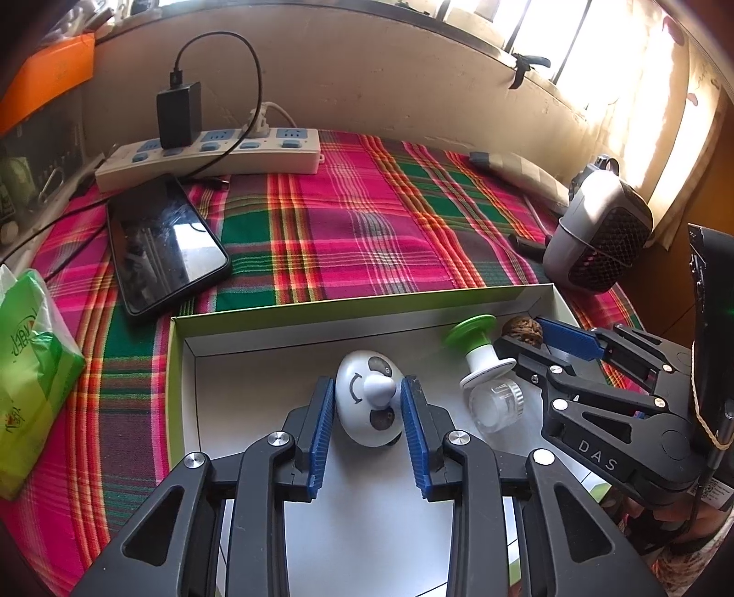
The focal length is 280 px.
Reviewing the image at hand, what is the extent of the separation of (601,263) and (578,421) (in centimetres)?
21.5

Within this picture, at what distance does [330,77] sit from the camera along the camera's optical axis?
295 mm

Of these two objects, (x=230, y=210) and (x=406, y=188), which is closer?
(x=230, y=210)

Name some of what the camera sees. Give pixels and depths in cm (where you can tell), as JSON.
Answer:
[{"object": "shallow white box", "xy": [192, 340], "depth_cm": 11.2}, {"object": "white egg-shaped toy", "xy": [367, 404], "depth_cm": 11.1}, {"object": "plaid cloth", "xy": [367, 220], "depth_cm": 22.1}, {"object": "green tissue pack", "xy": [32, 368]}, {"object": "phone", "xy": [164, 247], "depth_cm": 15.0}, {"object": "power strip", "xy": [205, 156], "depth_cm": 20.3}]

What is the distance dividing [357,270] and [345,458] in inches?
4.63

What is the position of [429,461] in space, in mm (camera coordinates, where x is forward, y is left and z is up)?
(69, -17, -41)

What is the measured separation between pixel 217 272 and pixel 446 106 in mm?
438

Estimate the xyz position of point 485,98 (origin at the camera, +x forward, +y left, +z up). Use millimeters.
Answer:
(350, -204, 368)

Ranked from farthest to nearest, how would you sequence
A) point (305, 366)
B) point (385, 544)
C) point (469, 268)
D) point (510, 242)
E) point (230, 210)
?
point (510, 242), point (469, 268), point (230, 210), point (305, 366), point (385, 544)

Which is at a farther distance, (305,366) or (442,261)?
(442,261)

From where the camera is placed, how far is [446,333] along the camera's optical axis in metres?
0.171

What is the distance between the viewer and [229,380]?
0.123 metres

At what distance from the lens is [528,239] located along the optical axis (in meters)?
0.269

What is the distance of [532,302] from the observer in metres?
0.192

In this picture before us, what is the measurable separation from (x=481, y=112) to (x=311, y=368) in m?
0.502

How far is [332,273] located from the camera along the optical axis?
180mm

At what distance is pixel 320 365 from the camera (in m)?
0.140

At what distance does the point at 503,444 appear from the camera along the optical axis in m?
0.136
